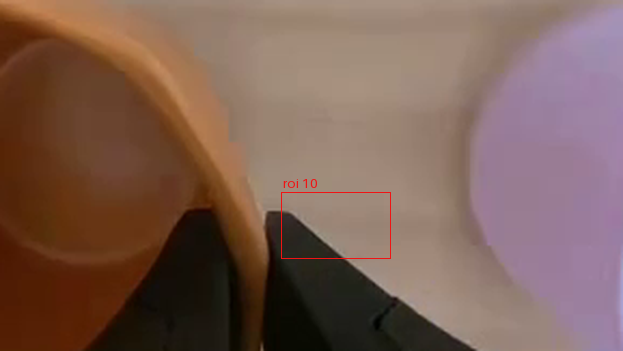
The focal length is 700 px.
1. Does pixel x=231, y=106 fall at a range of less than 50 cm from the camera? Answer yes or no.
Yes.
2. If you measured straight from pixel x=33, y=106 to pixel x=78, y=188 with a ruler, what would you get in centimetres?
Roughly 2.2 cm.
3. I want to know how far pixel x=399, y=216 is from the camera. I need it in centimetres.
Roughly 21.5 cm.
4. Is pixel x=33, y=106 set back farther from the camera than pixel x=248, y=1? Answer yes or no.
No.
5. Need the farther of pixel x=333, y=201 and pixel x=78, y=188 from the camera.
Pixel x=333, y=201.
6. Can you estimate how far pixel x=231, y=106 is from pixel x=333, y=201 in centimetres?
Roughly 4.1 cm.
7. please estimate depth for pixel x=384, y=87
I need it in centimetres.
Roughly 20.5 cm.
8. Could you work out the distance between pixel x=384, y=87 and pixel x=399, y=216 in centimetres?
Roughly 3.9 cm.
